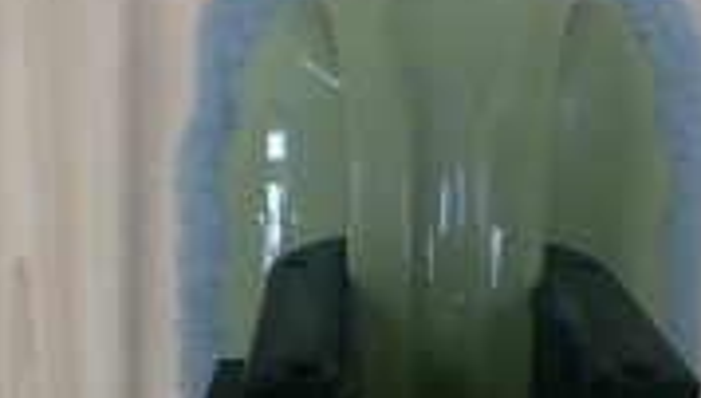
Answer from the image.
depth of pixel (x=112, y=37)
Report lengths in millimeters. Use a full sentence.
The depth of pixel (x=112, y=37) is 207 mm.

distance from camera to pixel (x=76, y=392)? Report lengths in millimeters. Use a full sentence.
Judging by eye, pixel (x=76, y=392) is 215 mm from the camera.

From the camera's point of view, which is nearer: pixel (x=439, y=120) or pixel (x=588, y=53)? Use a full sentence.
Of pixel (x=439, y=120) and pixel (x=588, y=53), nearest the camera position is pixel (x=439, y=120).

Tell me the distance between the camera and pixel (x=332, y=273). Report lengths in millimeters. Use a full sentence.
From the lens, pixel (x=332, y=273) is about 96 mm away.

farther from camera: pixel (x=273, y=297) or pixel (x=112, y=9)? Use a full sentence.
Comparing pixel (x=273, y=297) with pixel (x=112, y=9), the object at greater depth is pixel (x=112, y=9).

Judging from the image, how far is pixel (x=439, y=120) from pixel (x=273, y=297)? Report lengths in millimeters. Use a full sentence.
Pixel (x=439, y=120) and pixel (x=273, y=297) are 27 mm apart.

